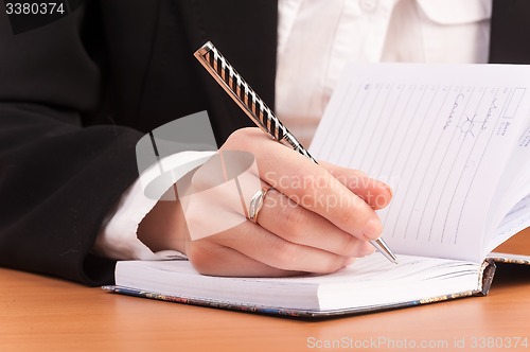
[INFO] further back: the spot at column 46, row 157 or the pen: The spot at column 46, row 157
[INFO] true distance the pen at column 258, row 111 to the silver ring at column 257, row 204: 4.2 cm
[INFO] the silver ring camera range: 56.8 cm
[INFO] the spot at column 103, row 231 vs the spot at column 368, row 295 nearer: The spot at column 368, row 295
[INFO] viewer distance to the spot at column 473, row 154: 63.7 cm
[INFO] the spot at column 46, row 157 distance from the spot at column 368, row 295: 23.0 cm
